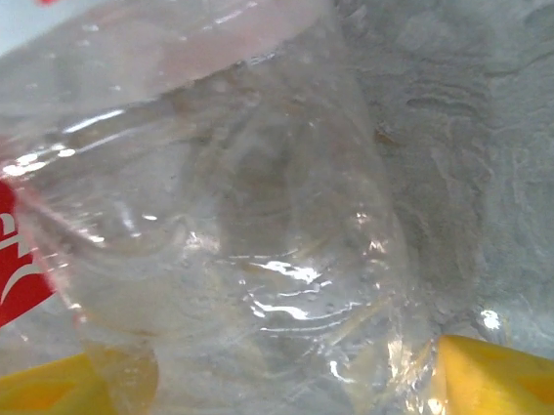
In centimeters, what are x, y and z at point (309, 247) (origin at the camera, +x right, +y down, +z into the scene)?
(1.0, 1.2, 11.6)

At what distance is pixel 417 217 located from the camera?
10.6cm

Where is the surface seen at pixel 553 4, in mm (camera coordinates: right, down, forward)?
(63, -46, 84)

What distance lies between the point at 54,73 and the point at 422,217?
4.51 inches

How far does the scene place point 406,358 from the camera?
119 mm

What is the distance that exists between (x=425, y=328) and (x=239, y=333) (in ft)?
0.199

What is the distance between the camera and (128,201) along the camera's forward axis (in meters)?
0.123

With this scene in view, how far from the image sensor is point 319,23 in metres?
0.096

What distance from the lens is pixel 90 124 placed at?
117mm

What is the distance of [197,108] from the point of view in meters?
0.110

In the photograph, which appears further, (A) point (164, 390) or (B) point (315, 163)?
(A) point (164, 390)

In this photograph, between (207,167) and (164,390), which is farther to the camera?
(164,390)

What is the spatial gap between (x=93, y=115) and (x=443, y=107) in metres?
0.100

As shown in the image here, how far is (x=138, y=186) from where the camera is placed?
4.77 inches

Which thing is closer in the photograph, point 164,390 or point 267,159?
point 267,159

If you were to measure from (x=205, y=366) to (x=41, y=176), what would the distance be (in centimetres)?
8.5

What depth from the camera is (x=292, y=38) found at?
9.9cm

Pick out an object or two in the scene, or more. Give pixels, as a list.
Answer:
- clear red-labelled bottle (231, 222)
